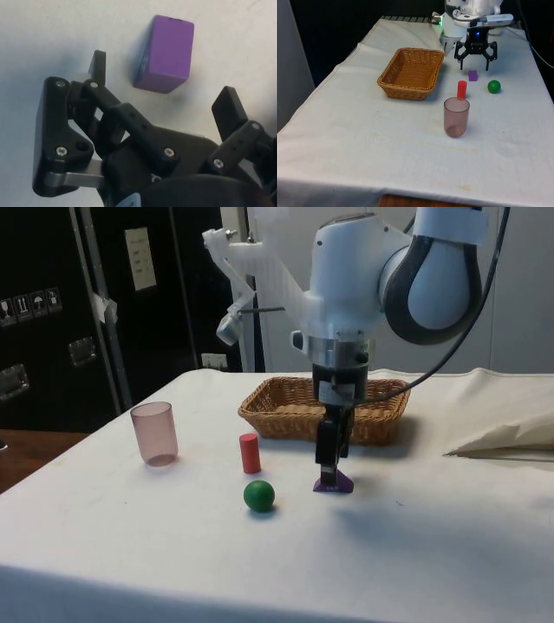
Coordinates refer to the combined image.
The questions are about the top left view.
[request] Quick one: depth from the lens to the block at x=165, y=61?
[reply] 9.6 in
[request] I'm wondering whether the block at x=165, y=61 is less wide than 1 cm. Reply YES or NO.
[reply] NO
